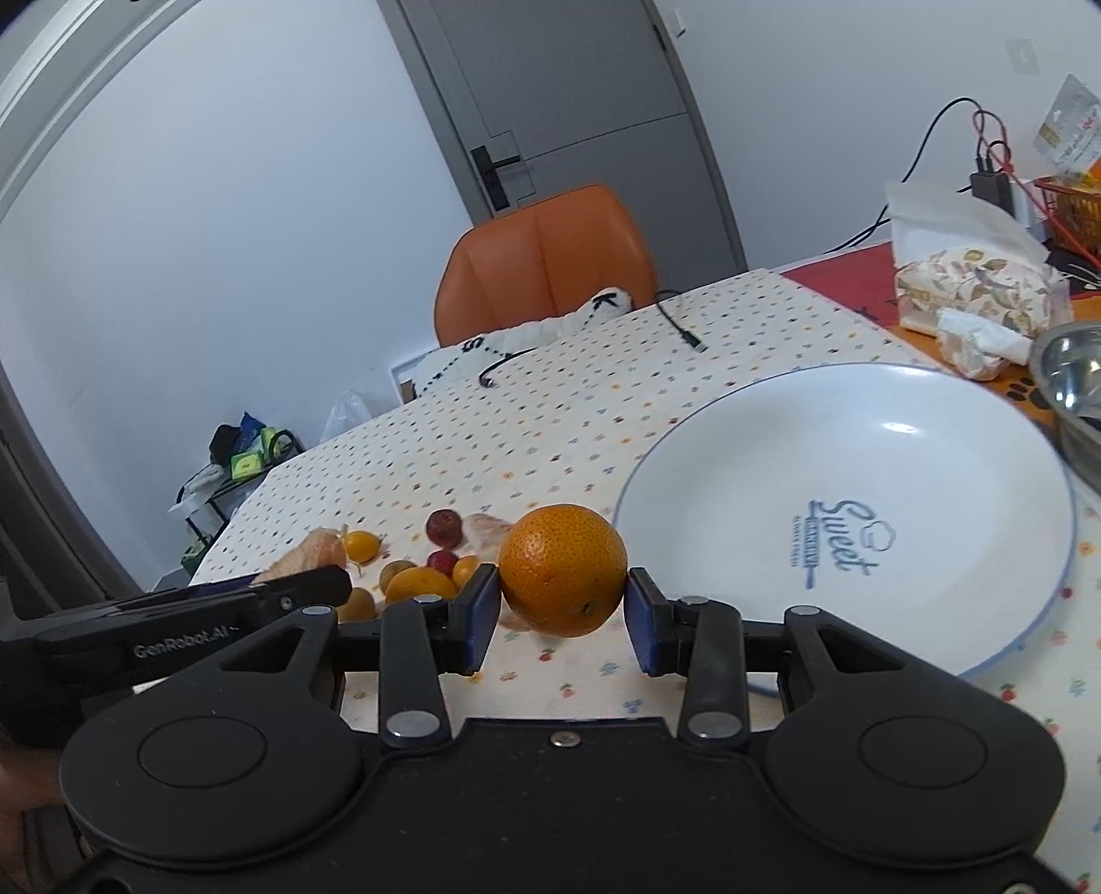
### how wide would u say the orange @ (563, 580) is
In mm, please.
Looks like 33 millimetres.

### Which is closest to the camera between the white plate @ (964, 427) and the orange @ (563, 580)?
Looks like the orange.

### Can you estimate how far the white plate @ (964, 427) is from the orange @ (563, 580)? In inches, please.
The distance is about 8.5 inches.

